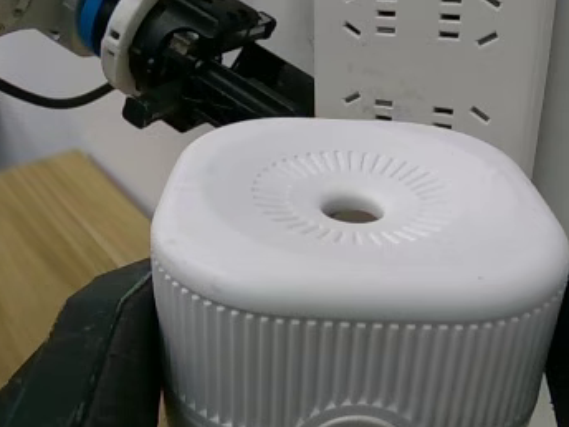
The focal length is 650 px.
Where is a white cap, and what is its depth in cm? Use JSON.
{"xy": [361, 275], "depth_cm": 7.1}
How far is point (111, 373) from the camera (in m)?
0.07
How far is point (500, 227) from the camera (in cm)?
8.4
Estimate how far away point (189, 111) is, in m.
0.29
